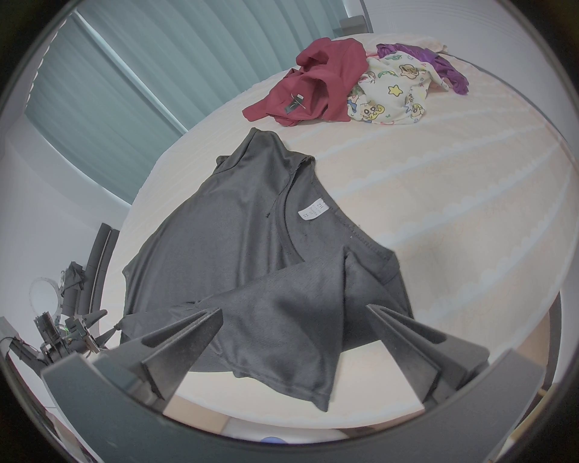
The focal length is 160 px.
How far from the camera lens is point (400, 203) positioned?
0.472 ft

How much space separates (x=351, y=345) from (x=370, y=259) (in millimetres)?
78

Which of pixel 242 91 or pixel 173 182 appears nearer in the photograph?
pixel 173 182

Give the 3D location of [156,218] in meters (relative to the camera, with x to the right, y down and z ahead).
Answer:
(-0.422, -0.042, 0.406)

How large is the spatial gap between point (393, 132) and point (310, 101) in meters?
0.146

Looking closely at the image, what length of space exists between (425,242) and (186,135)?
143.2 centimetres

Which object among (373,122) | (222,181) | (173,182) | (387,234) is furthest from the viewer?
(173,182)

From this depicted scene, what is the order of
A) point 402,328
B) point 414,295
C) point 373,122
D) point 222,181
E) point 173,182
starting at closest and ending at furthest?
point 402,328 < point 414,295 < point 373,122 < point 222,181 < point 173,182

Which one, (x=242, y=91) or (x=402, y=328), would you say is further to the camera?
(x=242, y=91)

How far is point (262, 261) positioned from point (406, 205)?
17.1 cm

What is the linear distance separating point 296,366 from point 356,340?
0.058m

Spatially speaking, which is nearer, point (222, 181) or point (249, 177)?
point (249, 177)

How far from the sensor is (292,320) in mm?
135

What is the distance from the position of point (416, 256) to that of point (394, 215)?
0.047 metres

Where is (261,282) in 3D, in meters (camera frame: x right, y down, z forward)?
(-0.030, 0.054, 0.163)

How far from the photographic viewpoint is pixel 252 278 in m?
0.171

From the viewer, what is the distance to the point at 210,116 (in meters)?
0.852

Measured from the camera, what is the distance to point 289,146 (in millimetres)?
261

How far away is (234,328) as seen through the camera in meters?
0.150

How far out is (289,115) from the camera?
261 mm

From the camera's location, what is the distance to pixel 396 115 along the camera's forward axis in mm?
175

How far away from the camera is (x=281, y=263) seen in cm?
16.5

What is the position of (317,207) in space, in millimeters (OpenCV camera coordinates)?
(32, -28, 180)
